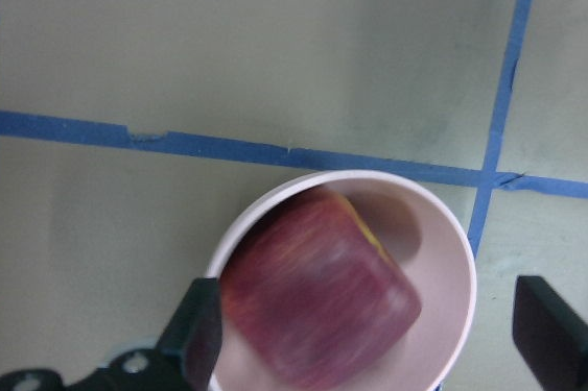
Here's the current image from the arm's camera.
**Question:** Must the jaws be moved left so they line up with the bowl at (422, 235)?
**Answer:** No.

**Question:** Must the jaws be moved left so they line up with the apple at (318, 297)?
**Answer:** Yes.

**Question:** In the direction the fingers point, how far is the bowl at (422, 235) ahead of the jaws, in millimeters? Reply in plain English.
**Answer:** Depth-wise, along the approach, the bowl at (422, 235) lies in front of the fingers by 74 mm.

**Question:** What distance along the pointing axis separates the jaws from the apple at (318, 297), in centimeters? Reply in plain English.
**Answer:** Ignoring sideways offset, the apple at (318, 297) is ahead of the fingertips along the approach axis by 3.6 cm.

